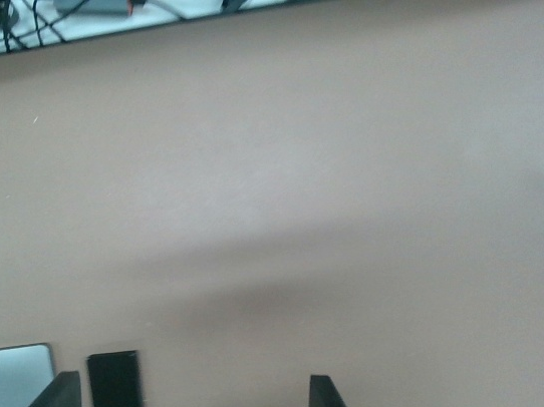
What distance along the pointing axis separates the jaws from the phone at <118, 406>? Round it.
14 inches
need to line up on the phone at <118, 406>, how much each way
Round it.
5 inches to the left; 8 inches down
